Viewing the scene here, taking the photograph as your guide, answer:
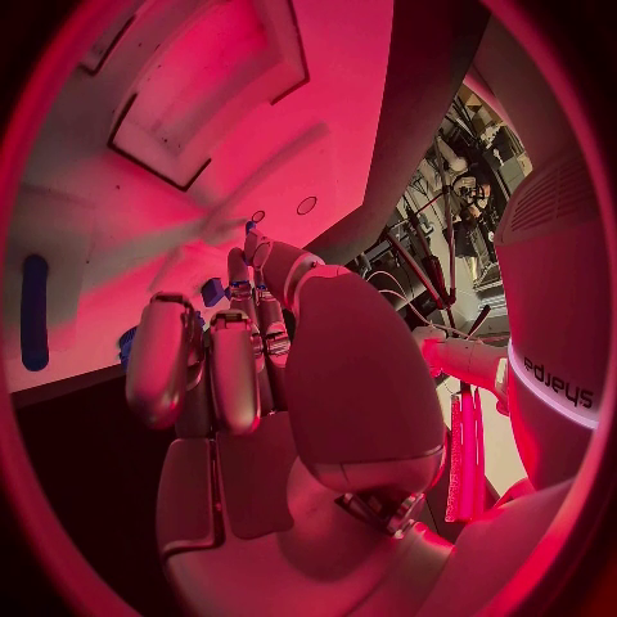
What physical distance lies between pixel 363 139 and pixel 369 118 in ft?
0.062

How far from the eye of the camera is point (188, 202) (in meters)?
0.084

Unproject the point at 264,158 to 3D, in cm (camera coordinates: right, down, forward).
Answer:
(-2.5, -7.3, 9.0)

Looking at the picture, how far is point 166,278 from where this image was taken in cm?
11.9

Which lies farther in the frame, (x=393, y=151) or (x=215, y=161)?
(x=393, y=151)

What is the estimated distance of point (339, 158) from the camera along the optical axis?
127 millimetres

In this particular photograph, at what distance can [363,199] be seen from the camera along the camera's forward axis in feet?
0.762

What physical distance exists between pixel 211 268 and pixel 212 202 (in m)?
0.067

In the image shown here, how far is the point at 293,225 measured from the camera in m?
0.179

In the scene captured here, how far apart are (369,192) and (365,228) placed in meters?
0.164

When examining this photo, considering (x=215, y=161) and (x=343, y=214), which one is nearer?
(x=215, y=161)

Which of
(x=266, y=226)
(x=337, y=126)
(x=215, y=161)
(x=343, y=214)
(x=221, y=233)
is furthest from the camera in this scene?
(x=343, y=214)

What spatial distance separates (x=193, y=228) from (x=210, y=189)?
0.028 metres

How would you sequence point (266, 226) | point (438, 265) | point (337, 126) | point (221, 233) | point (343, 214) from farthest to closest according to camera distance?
point (438, 265) > point (343, 214) > point (266, 226) > point (221, 233) > point (337, 126)

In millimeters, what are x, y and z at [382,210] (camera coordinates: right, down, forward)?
(165, -166, 327)

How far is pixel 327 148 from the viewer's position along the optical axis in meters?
0.109

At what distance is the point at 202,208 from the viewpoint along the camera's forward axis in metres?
0.095

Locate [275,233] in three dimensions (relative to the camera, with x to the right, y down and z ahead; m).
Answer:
(-0.029, -0.061, 0.170)

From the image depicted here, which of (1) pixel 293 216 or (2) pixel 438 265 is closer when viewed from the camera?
(1) pixel 293 216

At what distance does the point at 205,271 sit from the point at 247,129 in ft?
0.377

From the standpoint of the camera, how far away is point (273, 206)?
0.132 metres

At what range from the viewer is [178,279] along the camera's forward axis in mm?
131

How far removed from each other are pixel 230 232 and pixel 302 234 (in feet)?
0.347
